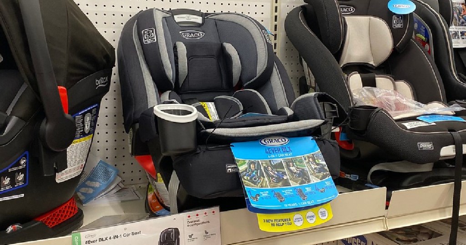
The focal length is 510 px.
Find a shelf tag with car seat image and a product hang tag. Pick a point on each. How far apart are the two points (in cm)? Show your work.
Shelf tag with car seat image: pixel (158, 230), depth ≈ 99.3 cm
Product hang tag: pixel (294, 219), depth ≈ 101.7 cm
Gap in the image plane ≈ 27.1 cm
Depth gap = 101.7 - 99.3 = 2.4 cm
Distance = √(gap in the image plane² + depth gap²) = √(27.1² + 2.4²) = 27.2 cm
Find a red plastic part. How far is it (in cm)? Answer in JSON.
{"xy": [59, 213], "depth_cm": 109.1}
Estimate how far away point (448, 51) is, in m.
1.619
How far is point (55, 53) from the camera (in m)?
0.968
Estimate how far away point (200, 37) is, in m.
1.431
